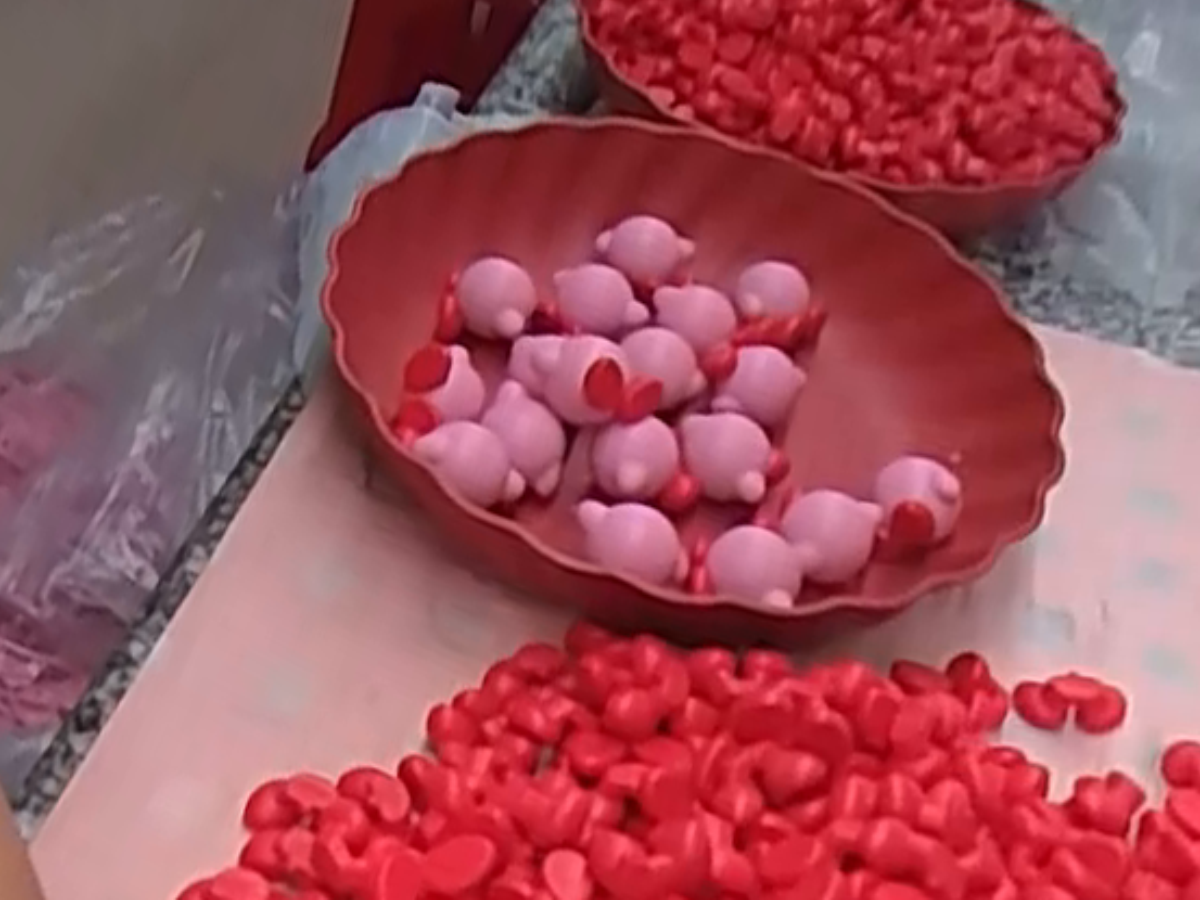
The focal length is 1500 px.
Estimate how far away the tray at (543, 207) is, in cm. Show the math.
Opposite edges: (330, 247), (1041, 519)
Real size ~ 26.9 cm
Apparent size = sqrt((1041 - 330)**2 + (519 - 247)**2) = 761 px
Depth = focal length * real size / apparent size = 1500 * 26.9 / 761 = 53.0 cm
